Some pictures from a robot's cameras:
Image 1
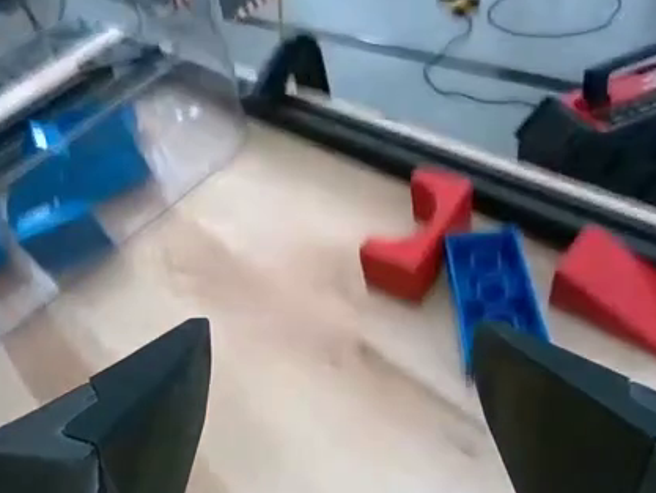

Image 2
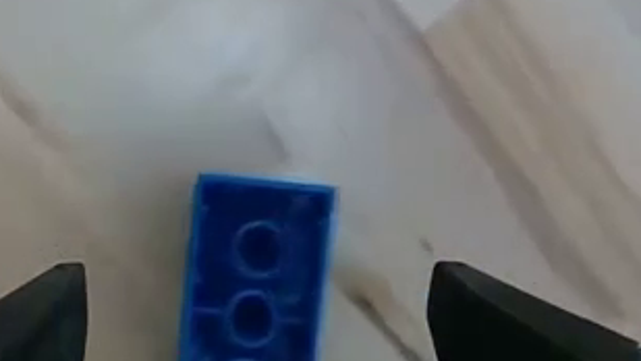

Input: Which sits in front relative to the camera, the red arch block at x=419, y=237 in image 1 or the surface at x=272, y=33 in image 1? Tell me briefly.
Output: The closer one is the red arch block at x=419, y=237 in image 1.
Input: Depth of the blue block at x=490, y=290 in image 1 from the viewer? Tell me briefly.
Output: It's roughly 22.2 centimetres from the lens.
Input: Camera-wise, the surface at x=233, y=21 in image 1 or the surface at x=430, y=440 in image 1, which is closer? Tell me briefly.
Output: It's the surface at x=430, y=440 in image 1.
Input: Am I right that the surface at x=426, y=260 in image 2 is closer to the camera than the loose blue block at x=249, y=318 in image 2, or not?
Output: no
